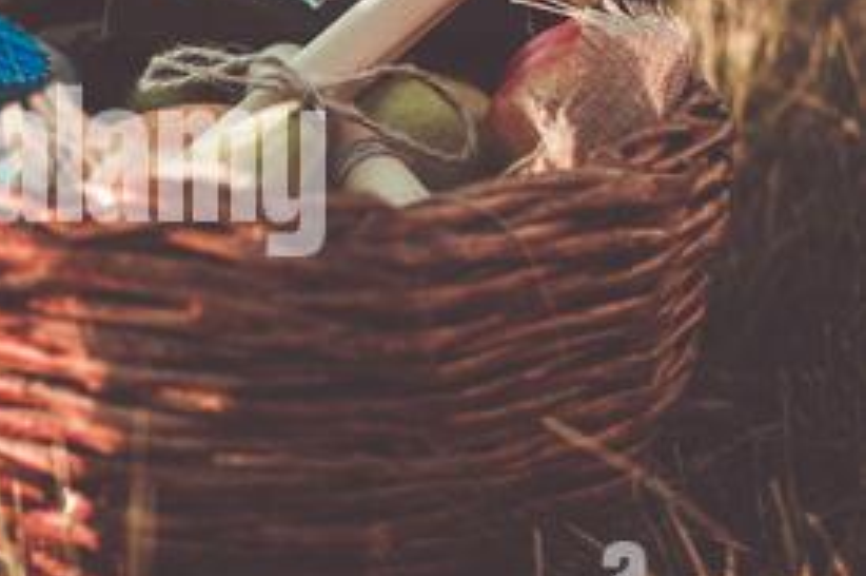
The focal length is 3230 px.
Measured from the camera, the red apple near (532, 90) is 130 cm away.
